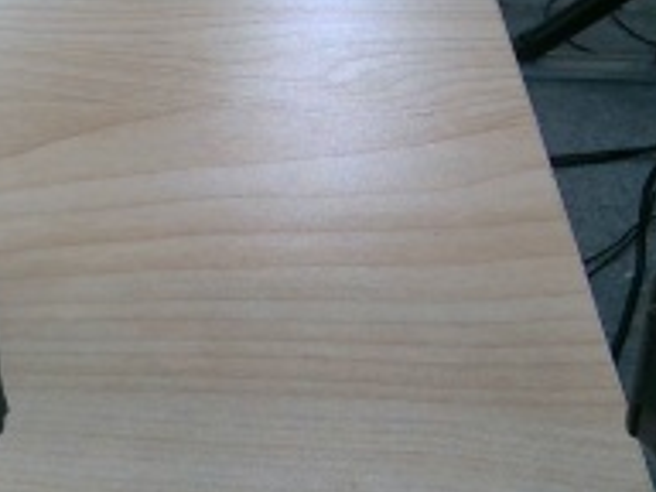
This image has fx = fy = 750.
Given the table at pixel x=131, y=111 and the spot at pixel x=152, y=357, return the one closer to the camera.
The spot at pixel x=152, y=357 is closest.

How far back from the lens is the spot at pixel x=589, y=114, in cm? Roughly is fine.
Around 146 cm.

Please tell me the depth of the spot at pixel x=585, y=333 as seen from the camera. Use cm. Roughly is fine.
Its depth is about 15 cm.

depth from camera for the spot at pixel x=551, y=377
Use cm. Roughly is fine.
14 cm or so.

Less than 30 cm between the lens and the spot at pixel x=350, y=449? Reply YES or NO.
YES.

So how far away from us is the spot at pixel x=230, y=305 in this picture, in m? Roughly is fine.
Roughly 0.15 m.

